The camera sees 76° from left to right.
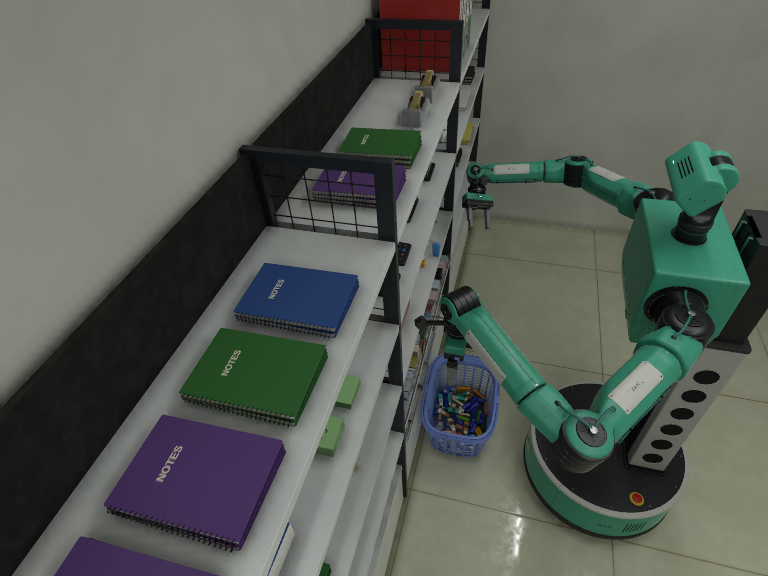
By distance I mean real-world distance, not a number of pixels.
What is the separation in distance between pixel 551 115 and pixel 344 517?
251.4 cm

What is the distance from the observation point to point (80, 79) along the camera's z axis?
66.4 centimetres

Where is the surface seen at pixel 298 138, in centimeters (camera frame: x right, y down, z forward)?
(-22.5, -39.3, 128.6)

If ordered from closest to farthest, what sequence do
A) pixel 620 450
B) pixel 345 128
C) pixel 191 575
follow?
pixel 191 575 → pixel 345 128 → pixel 620 450

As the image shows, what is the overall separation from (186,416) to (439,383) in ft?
5.555

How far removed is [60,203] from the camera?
2.173 ft

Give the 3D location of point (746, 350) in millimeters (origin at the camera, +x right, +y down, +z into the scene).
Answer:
(972, 168, 1311)

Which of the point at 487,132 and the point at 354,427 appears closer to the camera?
the point at 354,427

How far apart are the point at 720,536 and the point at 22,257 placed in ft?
7.798

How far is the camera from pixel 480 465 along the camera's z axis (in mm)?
2136

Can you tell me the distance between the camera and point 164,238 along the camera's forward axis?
2.783ft

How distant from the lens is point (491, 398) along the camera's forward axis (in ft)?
7.801

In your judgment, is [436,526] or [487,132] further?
[487,132]

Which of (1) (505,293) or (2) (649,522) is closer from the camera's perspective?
(2) (649,522)

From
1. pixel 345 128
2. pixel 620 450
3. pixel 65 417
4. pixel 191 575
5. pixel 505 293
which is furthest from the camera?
pixel 505 293

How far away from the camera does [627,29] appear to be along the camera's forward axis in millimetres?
2468

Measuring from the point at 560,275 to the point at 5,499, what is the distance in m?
2.848

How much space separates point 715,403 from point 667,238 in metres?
1.520

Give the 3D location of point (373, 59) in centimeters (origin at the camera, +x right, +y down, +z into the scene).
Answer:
(-3.8, -83.6, 179.0)

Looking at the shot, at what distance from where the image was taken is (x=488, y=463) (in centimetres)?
214.0

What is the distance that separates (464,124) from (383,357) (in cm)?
131.8

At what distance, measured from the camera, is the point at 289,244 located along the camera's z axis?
1.127 metres

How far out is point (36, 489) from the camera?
0.663 m
